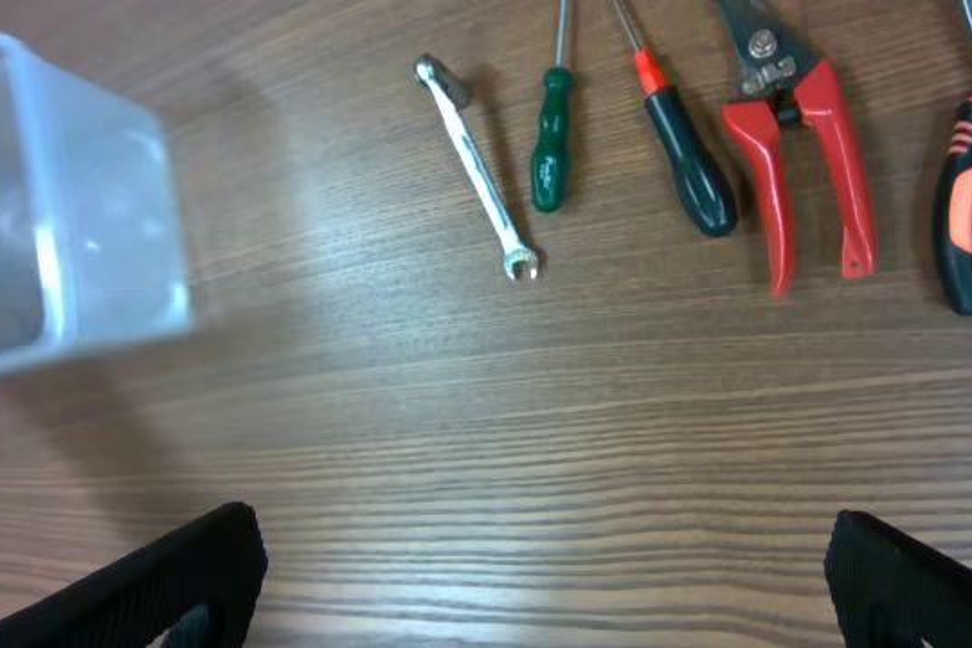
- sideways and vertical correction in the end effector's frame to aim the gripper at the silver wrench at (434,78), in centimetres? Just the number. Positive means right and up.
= -5.9, 6.1
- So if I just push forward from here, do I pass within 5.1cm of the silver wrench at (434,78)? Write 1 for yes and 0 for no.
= 0
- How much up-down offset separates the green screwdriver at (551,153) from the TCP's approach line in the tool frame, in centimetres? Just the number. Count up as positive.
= 2.5
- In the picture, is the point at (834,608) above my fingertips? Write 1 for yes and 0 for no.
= 0
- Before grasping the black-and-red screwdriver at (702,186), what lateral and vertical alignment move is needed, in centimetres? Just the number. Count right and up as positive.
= 7.4, 1.5
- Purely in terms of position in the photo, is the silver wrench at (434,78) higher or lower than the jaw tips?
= higher
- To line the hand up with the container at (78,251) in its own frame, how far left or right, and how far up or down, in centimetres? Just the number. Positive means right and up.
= -28.3, -3.5
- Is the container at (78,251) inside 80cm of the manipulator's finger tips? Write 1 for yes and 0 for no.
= 1
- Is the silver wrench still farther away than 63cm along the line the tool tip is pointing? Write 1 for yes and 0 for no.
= 0
